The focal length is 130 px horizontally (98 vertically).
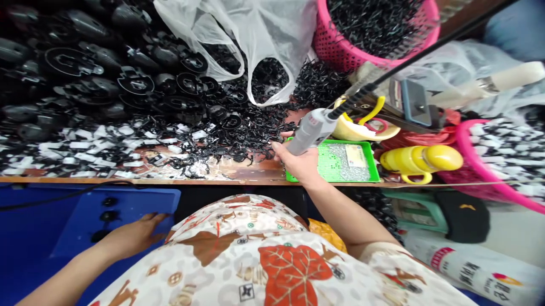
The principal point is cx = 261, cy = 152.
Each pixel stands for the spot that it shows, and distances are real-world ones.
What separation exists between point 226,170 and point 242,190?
214mm

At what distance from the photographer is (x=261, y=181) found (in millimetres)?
335

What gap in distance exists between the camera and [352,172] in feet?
1.22

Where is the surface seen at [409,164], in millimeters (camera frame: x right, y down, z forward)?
(384, 42, 348)

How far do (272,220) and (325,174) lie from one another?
0.21 meters

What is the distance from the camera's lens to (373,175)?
366 millimetres

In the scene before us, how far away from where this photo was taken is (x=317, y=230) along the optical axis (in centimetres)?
51.3

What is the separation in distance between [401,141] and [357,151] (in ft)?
0.45

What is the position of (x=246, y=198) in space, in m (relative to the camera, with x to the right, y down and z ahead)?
(-0.041, 0.157, 0.341)

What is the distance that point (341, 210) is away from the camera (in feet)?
0.79

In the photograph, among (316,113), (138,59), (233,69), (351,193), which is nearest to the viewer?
(316,113)

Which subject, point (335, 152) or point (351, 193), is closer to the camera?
point (335, 152)

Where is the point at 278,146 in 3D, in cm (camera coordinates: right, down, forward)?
(2.9, -1.3, 24.1)

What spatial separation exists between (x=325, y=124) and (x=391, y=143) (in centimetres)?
41.9

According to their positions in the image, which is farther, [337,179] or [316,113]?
[337,179]

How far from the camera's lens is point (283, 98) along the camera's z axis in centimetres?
34.5

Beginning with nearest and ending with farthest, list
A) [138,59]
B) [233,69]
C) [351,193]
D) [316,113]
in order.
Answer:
[316,113] < [138,59] < [233,69] < [351,193]

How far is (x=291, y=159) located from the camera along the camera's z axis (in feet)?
0.77

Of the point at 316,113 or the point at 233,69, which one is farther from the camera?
the point at 233,69

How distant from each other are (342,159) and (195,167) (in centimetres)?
39.5

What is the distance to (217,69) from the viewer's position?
30.6 centimetres

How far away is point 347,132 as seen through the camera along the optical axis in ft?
1.11

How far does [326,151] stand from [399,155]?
189 millimetres
